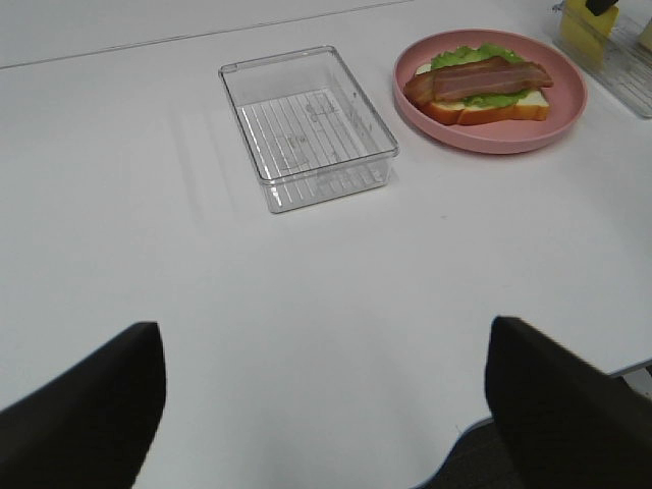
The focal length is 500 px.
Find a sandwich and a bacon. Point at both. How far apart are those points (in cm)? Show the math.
Sandwich: pixel (483, 86), depth ≈ 54.5 cm
Bacon: pixel (517, 76), depth ≈ 55.4 cm
Difference across the image ≈ 4.1 cm
Depth difference = 55.4 - 54.5 = 0.9 cm
Total distance = √(difference across the image² + depth difference²) = √(4.1² + 0.9²) = 4.2 cm
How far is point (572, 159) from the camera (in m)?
0.52
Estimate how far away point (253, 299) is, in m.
0.41
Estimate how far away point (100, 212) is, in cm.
47.4
